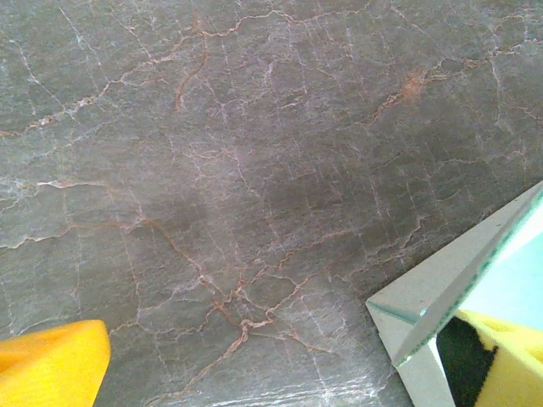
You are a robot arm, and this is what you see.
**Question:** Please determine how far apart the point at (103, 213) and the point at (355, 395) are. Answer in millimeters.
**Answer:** Straight line: 146 mm.

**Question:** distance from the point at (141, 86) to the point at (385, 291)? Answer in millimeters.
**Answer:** Just about 151 mm.

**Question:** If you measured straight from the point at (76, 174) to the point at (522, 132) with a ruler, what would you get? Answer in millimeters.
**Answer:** ~245 mm

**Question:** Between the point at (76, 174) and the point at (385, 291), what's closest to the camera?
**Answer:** The point at (76, 174) sits closer.

